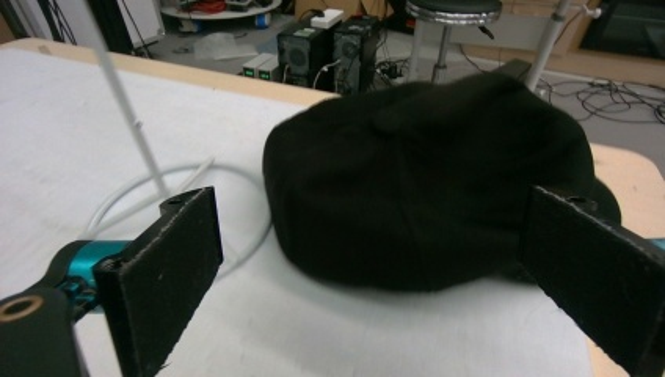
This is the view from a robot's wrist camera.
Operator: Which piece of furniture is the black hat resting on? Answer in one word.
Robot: Table
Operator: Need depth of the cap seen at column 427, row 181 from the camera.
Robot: 209 mm
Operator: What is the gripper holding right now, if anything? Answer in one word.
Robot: Nothing
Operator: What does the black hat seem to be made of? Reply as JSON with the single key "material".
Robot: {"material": "fabric"}
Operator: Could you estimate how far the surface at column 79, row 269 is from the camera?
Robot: 70 mm
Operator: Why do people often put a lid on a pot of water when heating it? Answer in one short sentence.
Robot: A lid keeps the heat in so the water boils sooner.
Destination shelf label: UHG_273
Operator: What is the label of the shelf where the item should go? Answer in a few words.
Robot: Shelf UHG_273
